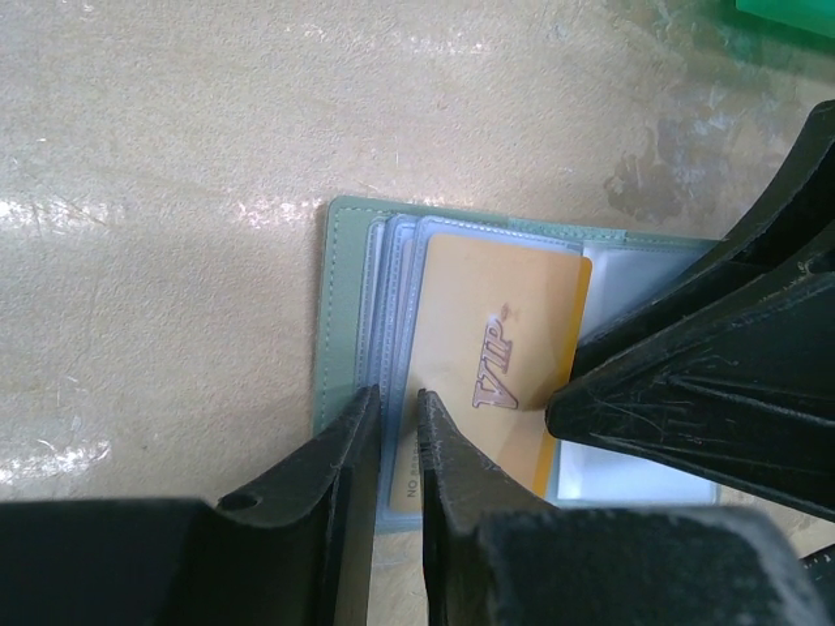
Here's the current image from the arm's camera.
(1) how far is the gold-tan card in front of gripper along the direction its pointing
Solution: That'd be 0.024 m.
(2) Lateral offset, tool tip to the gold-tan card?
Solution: I'd say 0.031 m to the right.
